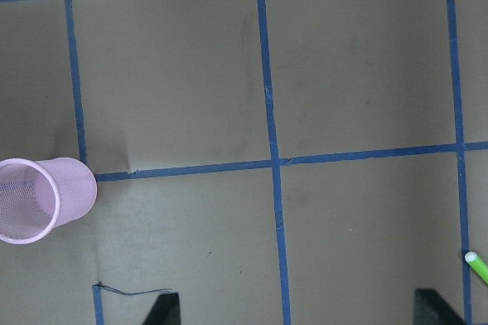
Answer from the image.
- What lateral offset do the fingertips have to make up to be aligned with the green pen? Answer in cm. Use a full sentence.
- The TCP must translate sideways to align with the green pen, by 25.1 centimeters to the right.
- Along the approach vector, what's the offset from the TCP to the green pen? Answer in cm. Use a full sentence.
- In the gripper's forward direction, the gap from the tips to the green pen measures 32.0 centimeters.
